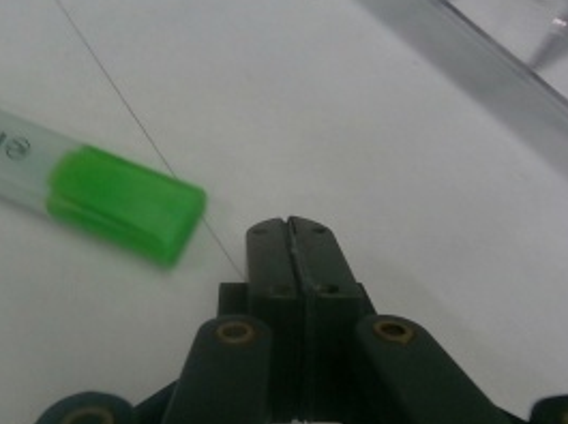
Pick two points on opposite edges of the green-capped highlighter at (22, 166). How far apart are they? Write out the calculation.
Physical size ~ 2.3 cm
Edges: (10, 197), (40, 126)
Apparent size = sqrt((40 - 10)**2 + (197 - 126)**2) = 77 px
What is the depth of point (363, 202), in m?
0.138
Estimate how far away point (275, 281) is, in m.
0.082
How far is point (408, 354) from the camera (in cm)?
6.6
